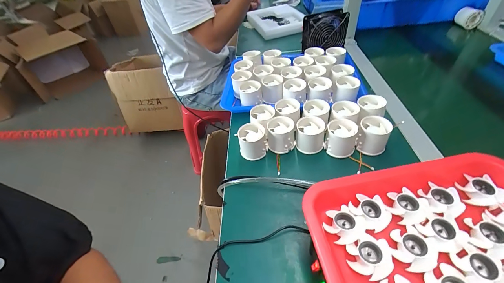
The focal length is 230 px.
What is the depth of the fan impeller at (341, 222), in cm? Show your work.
Opposite edges: (322, 224), (366, 224)
True size ≈ 5.1 cm
Size in the image = 366 - 322 = 44 px
Depth = focal length × true size / size in the image = 230 × 5.1 / 44 = 26.7 cm
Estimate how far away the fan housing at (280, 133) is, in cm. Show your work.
Opposite edges: (280, 116), (280, 154)
True size ≈ 7.5 cm
Size in the image = 154 - 116 = 38 px
Depth = focal length × true size / size in the image = 230 × 7.5 / 38 = 45.4 cm
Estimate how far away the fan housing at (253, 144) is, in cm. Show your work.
Opposite edges: (251, 122), (251, 160)
True size ≈ 7.4 cm
Size in the image = 160 - 122 = 38 px
Depth = focal length × true size / size in the image = 230 × 7.4 / 38 = 44.8 cm
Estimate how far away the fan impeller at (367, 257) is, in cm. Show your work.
Opposite edges: (346, 261), (392, 261)
True size ≈ 4.9 cm
Size in the image = 392 - 346 = 46 px
Depth = focal length × true size / size in the image = 230 × 4.9 / 46 = 24.5 cm
